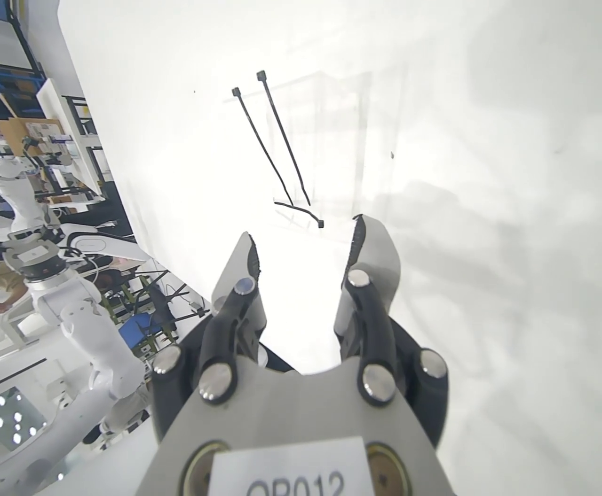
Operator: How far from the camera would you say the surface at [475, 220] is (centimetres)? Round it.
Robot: ~11 centimetres
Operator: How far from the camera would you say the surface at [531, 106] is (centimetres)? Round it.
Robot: ~9 centimetres
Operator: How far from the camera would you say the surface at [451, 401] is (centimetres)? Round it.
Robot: ~16 centimetres
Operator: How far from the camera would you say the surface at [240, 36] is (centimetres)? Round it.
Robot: ~17 centimetres
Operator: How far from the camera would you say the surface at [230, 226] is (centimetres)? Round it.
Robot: ~30 centimetres
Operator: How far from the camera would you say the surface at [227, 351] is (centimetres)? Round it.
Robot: ~6 centimetres
